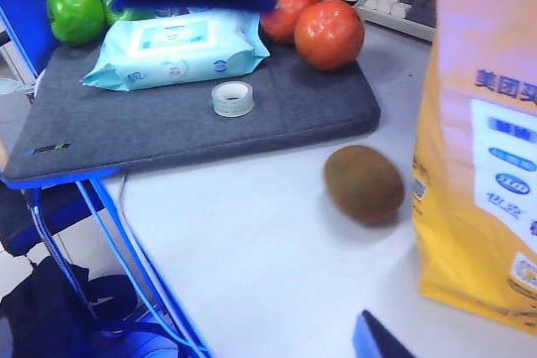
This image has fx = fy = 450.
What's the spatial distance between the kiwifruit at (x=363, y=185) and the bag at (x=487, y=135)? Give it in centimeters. 17.5 centimetres
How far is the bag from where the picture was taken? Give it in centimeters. 20.2 centimetres
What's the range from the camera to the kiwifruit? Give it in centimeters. 37.2 centimetres
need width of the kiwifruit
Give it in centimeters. 6.8 centimetres
